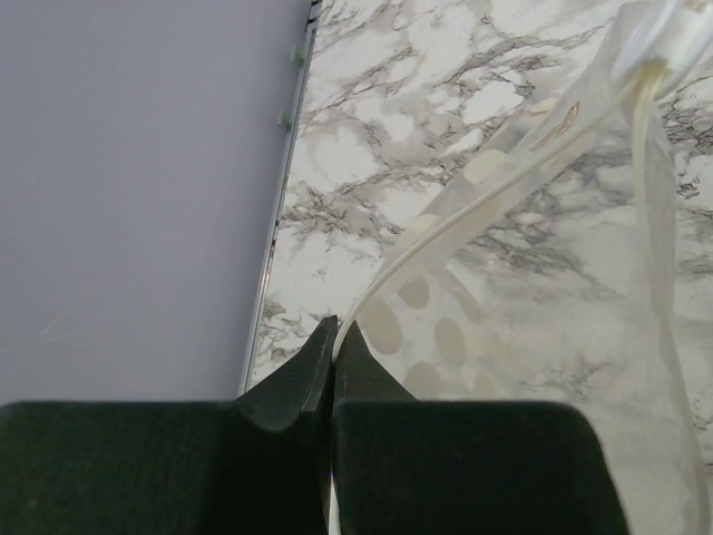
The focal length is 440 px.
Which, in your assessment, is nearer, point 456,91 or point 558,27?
point 558,27

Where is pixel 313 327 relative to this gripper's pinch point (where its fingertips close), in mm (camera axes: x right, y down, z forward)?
(-46, 42, 343)

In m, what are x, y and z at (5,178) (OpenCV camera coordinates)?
(-0.315, -0.083, 0.383)

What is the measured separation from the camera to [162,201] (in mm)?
497

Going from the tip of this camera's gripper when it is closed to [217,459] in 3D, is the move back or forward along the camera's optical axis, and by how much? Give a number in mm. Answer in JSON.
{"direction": "back", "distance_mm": 116}

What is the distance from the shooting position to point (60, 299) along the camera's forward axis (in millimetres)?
420

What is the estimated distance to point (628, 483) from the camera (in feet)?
0.971

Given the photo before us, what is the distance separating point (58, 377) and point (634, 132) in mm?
553

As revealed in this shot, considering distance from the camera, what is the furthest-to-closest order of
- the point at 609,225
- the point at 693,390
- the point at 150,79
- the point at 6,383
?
the point at 150,79, the point at 6,383, the point at 609,225, the point at 693,390

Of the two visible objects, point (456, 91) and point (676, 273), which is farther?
point (456, 91)

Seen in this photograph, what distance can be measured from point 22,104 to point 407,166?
364 mm

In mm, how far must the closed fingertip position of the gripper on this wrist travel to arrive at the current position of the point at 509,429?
119

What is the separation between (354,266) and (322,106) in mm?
228

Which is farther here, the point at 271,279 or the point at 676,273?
the point at 271,279

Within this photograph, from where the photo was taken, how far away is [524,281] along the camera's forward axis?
0.349 metres

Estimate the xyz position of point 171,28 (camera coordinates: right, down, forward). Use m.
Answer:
(-0.218, -0.282, 0.498)

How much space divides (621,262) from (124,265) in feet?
1.543

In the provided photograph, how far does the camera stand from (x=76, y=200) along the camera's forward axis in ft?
1.405

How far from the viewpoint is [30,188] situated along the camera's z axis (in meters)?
0.398

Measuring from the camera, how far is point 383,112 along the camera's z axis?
0.495 metres

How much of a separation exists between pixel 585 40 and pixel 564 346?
0.264m

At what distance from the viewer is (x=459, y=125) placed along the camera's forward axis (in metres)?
0.433

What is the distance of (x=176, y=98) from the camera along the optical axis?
1.663 feet

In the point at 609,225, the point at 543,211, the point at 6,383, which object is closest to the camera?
the point at 609,225

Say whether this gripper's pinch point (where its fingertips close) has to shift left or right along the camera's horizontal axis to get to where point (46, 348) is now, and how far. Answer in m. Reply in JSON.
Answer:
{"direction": "left", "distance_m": 0.293}

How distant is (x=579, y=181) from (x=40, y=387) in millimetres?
514

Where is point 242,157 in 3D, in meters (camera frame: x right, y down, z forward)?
(-0.158, -0.154, 0.583)
